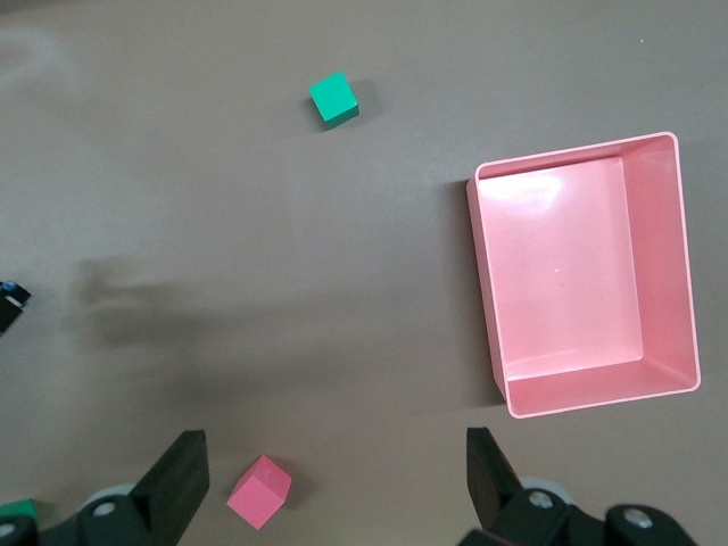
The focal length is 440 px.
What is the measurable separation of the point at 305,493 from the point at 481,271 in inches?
16.97

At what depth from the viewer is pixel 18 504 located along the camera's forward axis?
675mm

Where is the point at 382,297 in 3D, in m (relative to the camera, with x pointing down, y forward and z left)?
(0.033, 0.641, -0.023)

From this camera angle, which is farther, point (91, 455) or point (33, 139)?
point (91, 455)

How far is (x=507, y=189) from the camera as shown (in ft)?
2.032

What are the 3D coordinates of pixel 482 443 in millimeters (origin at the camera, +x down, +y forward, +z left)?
(52, 134, -36)

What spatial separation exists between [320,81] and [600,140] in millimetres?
399

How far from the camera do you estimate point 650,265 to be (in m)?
0.604

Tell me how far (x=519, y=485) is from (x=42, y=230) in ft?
2.444

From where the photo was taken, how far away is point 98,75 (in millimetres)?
615

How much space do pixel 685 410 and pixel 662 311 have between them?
0.572 ft

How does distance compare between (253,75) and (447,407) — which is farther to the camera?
(447,407)

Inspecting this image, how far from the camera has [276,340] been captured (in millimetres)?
651

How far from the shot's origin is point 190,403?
0.663m

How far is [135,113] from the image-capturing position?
62.0 cm

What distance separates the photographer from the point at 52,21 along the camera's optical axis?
23.99 inches
